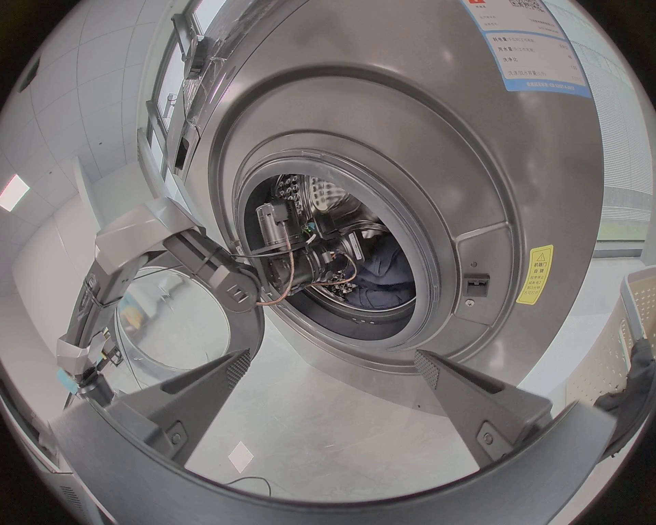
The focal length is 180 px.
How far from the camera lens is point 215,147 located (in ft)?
0.63

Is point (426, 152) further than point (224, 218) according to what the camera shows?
No

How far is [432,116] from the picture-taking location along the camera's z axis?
7.6 cm

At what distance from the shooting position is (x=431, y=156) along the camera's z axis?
9.4cm

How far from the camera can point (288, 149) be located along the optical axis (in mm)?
150

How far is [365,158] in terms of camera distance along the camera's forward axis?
0.12 m

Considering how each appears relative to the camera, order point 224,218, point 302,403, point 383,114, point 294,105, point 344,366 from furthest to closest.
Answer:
1. point 302,403
2. point 344,366
3. point 224,218
4. point 294,105
5. point 383,114

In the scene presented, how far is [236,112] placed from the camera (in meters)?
0.14

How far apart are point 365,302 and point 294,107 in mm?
322

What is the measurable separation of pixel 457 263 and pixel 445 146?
0.09 metres

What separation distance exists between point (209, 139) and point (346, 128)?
19.8 centimetres

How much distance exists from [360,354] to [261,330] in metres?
0.24

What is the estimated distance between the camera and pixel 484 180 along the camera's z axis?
80 mm

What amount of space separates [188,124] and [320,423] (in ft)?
2.50

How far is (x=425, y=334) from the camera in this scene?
0.621 feet

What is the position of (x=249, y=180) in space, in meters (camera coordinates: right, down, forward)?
(-0.096, -0.100, 0.196)

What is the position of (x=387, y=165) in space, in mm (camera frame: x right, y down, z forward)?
(43, -70, 116)

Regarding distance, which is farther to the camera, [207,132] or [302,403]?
[302,403]

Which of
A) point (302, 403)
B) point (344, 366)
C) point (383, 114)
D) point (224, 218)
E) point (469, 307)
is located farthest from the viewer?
point (302, 403)

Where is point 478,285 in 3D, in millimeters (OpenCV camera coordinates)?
(126, 20, 122)

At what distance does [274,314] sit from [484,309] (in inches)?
17.53

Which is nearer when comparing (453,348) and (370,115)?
(370,115)

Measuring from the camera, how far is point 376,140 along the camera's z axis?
0.355 ft
